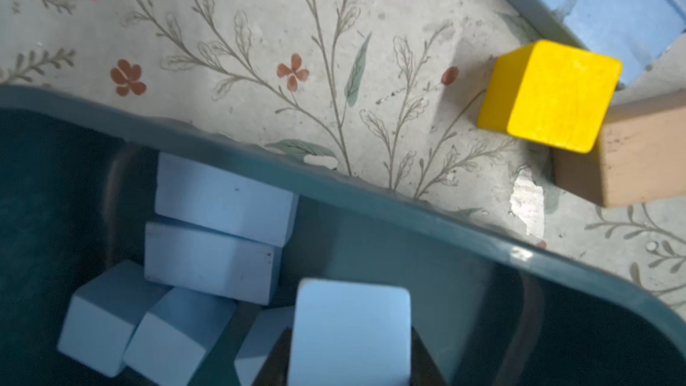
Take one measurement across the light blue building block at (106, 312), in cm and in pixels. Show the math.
True size ≈ 2.8 cm
Edge pixels: (74, 294), (135, 329)
Size in pixels = √((135 − 74)² + (329 − 294)²) = 70 px
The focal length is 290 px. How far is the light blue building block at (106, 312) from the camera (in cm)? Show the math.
Depth = focal length × true size ÷ size in pixels = 290 × 2.8 ÷ 70 = 11.6 cm
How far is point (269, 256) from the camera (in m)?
0.131
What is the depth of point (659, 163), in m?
0.096
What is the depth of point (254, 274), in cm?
13.3
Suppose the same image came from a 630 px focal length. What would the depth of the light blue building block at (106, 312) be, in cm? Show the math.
Depth = focal length × true size ÷ size in pixels = 630 × 2.8 ÷ 70 = 25.2 cm
